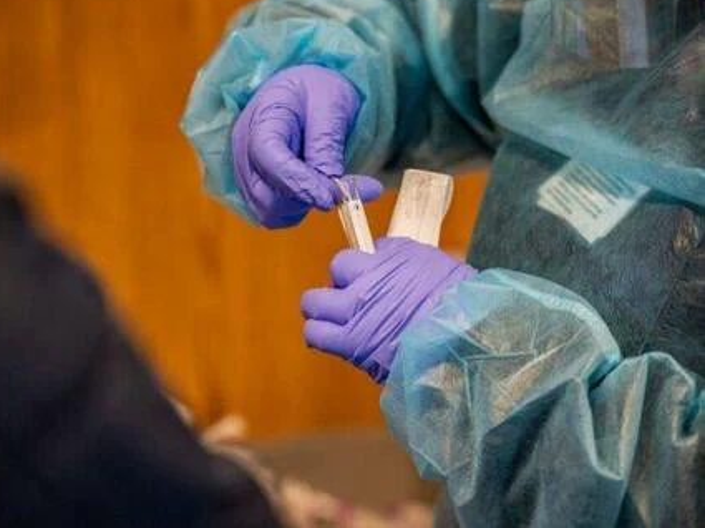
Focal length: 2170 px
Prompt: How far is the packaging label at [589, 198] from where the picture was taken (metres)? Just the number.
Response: 1.609

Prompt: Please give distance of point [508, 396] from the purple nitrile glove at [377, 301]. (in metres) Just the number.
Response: 0.120

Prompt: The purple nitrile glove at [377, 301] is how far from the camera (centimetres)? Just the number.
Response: 152.5

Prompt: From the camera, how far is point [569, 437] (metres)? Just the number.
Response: 1.441

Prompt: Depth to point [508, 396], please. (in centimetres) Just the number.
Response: 147.1

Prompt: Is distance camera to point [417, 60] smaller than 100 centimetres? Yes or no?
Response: No.

